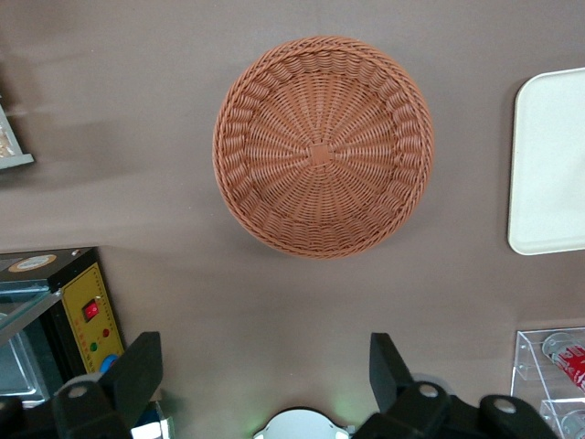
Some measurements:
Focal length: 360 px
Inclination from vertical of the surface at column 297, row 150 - 88 degrees
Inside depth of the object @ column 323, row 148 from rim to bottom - 4.5 cm
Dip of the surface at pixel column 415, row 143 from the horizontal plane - 63 degrees
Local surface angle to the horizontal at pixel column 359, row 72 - 60 degrees
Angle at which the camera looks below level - 72 degrees
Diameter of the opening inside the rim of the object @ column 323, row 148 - 27.4 cm
